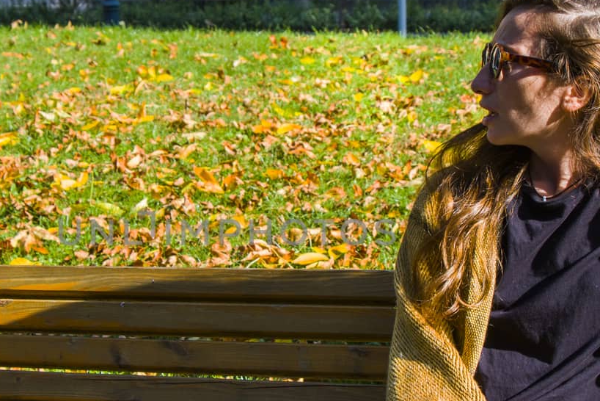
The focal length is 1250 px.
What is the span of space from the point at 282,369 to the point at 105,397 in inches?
18.8

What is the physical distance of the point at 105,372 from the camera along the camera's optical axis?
392 cm

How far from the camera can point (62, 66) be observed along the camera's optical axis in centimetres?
905

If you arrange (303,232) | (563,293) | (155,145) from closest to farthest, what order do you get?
(563,293) → (303,232) → (155,145)

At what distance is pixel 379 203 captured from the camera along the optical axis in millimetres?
5709

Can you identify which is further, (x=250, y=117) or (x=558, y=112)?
(x=250, y=117)

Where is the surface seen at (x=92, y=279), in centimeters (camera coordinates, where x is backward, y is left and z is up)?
(-328, 55, -21)

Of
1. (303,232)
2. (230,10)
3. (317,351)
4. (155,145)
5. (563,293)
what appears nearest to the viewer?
(563,293)

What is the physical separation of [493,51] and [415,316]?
1.95ft

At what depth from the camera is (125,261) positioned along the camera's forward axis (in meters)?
5.30

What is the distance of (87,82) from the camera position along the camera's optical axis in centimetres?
835

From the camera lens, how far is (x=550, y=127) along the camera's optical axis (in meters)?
2.75

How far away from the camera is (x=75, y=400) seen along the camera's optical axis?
10.6 feet

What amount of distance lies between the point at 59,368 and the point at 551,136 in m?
1.42

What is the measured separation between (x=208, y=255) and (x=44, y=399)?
2.09 m

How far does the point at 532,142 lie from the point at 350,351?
729 millimetres

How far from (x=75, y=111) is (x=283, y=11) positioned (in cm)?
585

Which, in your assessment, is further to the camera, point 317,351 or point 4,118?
point 4,118

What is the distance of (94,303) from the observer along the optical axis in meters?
3.27

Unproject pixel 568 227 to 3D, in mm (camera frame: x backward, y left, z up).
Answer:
(-2723, -578, -58)

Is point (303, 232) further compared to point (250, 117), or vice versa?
point (250, 117)

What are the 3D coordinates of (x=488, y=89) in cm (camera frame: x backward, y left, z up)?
(-275, -41, 24)

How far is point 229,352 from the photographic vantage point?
3180 millimetres
